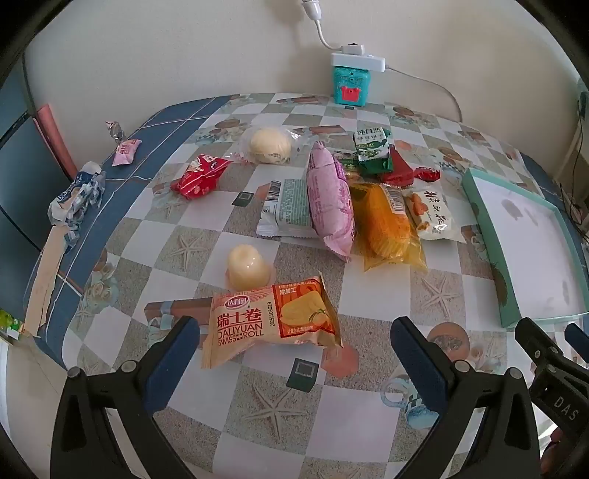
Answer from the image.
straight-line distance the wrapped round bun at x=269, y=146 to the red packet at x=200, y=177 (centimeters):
9.8
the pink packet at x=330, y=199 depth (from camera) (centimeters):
17.3
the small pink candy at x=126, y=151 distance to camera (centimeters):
33.8
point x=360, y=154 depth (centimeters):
23.7
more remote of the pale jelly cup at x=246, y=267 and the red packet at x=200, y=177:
red packet
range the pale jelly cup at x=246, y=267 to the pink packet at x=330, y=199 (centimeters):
8.5
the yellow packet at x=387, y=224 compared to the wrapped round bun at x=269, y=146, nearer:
yellow packet
